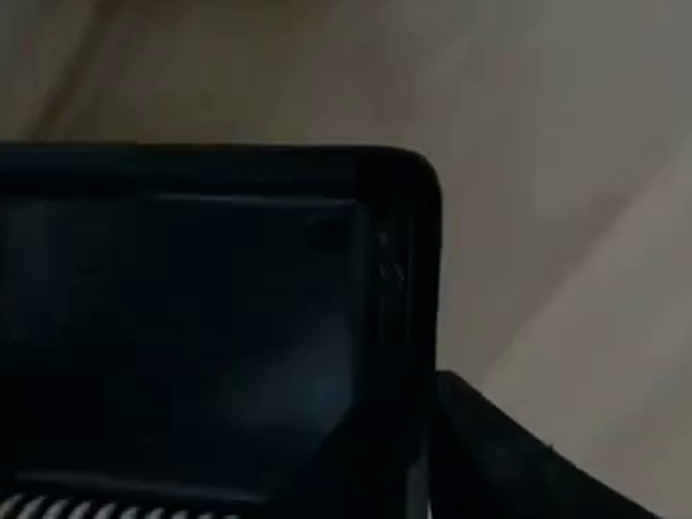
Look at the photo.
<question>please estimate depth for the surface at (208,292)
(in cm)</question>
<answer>The surface at (208,292) sits about 18.6 cm away.</answer>
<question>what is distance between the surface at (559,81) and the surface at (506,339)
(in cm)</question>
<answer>Looks like 8.7 cm.</answer>
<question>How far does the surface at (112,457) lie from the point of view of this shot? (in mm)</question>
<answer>I'd estimate 197 mm.</answer>
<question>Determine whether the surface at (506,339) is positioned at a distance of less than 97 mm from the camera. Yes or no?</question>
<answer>No</answer>
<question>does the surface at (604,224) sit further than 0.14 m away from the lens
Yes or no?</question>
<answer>Yes</answer>
